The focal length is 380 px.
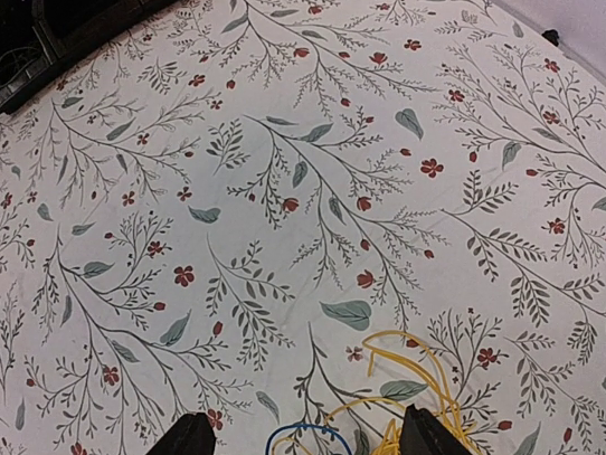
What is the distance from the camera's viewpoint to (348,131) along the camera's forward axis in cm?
29.8

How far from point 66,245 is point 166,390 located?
163 mm

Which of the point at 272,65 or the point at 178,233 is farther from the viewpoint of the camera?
the point at 272,65

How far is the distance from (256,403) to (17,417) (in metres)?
0.22

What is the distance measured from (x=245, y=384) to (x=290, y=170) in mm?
159

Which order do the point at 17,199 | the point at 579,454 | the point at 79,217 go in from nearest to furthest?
1. the point at 579,454
2. the point at 79,217
3. the point at 17,199

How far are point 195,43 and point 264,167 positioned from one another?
0.20m

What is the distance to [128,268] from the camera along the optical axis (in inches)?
10.89

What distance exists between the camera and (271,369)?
0.23m

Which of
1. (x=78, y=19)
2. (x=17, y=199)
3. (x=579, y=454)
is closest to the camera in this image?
(x=579, y=454)

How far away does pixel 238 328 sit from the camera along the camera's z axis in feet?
0.81

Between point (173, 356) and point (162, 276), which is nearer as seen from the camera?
point (173, 356)

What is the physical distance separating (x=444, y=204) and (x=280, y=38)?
235 mm

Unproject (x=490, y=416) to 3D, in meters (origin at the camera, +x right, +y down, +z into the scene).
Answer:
(0.119, 0.119, 0.201)

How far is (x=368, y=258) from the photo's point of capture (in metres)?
0.25

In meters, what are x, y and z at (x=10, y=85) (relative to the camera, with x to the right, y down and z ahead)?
(-0.364, -0.180, 0.356)

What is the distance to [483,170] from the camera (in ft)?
0.88

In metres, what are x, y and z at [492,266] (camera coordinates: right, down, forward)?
(0.130, 0.026, 0.239)

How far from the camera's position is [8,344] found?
264 mm

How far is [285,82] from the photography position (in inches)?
12.94

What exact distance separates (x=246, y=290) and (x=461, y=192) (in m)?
0.17

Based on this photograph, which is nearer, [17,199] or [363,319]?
[363,319]

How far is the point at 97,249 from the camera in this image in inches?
11.34
